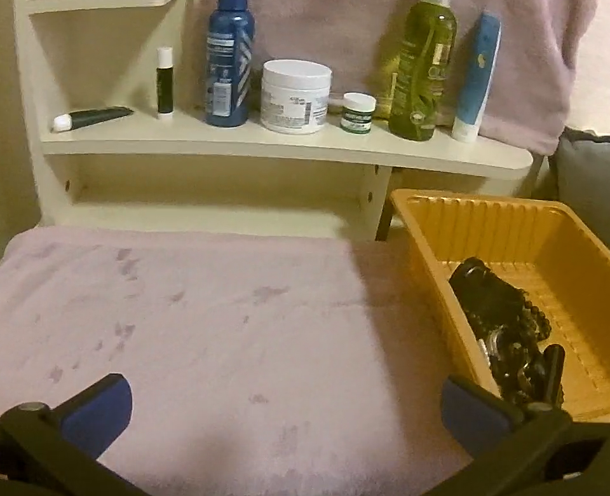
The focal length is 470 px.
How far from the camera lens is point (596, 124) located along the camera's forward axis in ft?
1.777

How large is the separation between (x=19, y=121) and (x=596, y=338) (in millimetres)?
634

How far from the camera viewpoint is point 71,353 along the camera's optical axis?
30.2 centimetres

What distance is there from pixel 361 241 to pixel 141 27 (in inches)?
11.98

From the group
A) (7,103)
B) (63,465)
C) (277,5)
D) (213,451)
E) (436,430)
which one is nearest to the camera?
(63,465)

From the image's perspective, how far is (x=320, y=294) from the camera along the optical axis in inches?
15.32

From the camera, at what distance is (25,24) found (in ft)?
1.005

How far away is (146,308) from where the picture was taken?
351 mm

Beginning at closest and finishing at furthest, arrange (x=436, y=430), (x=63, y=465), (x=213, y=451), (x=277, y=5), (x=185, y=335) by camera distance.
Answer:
(x=63, y=465) → (x=213, y=451) → (x=436, y=430) → (x=185, y=335) → (x=277, y=5)

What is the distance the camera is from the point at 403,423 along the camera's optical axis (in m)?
0.292

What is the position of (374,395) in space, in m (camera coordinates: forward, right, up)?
(0.310, 0.048, -0.100)

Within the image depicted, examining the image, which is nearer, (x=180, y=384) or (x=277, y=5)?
(x=180, y=384)

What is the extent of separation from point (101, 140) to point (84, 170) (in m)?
0.131

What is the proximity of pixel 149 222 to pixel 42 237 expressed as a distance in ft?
0.366

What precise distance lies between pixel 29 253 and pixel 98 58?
20.5 cm

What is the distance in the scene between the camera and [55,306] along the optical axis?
33.7 cm

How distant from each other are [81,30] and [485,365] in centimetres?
46.0

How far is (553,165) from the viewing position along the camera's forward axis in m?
0.518

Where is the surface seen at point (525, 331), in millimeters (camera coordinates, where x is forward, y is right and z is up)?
(347, 177, -66)

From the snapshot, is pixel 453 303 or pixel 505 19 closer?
pixel 453 303

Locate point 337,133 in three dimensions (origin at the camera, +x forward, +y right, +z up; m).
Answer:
(0.435, 0.031, 0.108)

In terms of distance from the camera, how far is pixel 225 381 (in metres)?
0.305

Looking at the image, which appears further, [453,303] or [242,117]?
[242,117]
